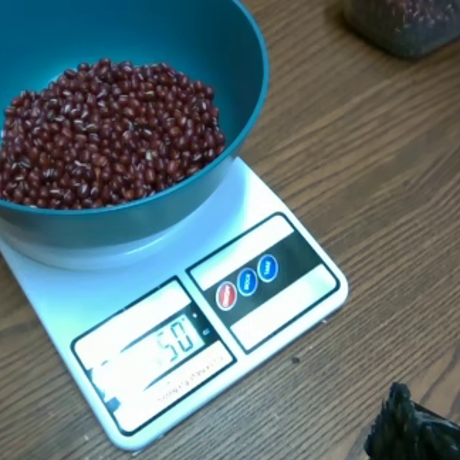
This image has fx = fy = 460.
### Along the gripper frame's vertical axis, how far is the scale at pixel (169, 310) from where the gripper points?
Down 0.061m

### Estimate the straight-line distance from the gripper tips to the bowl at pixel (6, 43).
0.244m

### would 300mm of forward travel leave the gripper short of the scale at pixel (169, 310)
No

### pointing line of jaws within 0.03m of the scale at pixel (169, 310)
No

